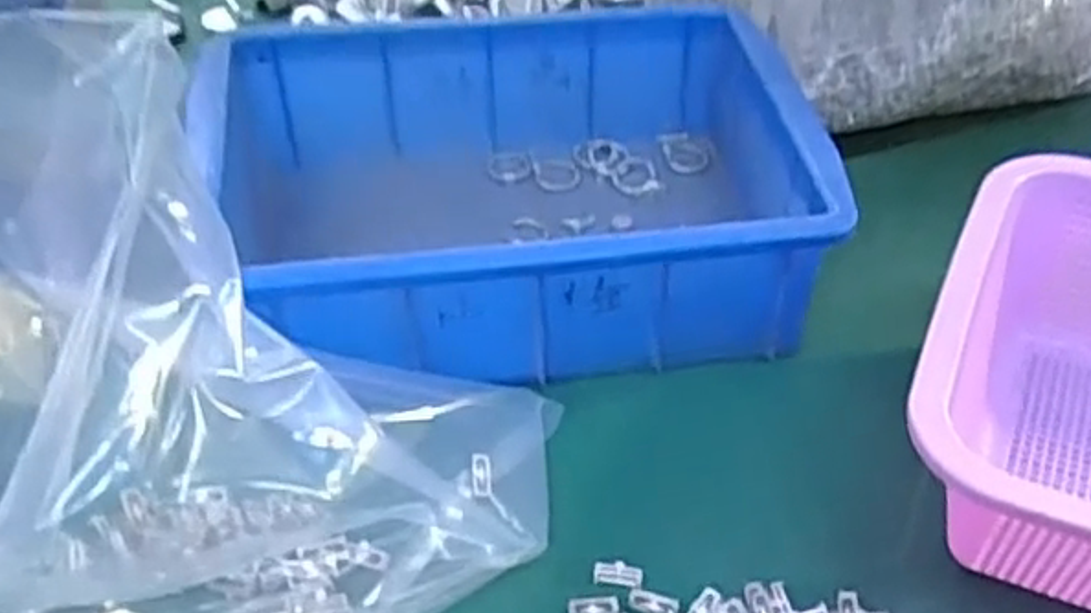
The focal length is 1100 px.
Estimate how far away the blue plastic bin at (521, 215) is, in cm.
46.6
